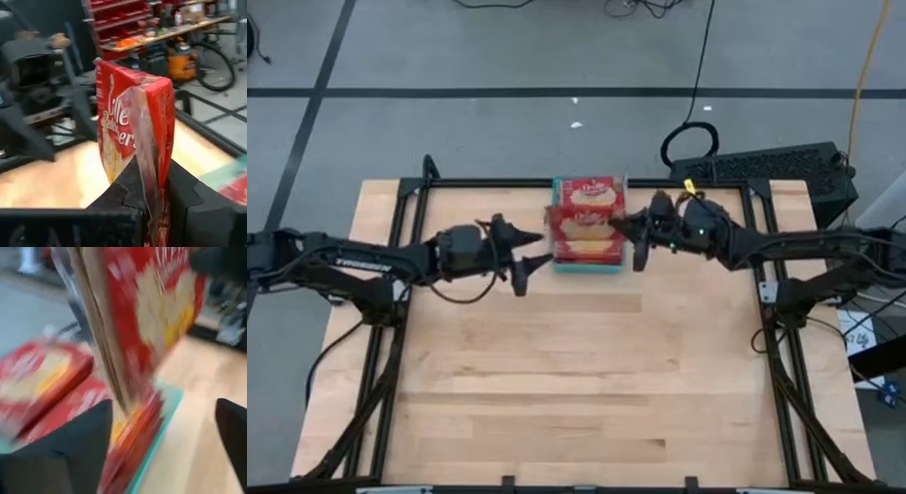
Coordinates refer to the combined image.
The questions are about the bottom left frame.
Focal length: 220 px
Prompt: How far is the fingertip position from the basket at pixel (165, 399) (millimetres)? Format: JSON
Response: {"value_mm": 195}

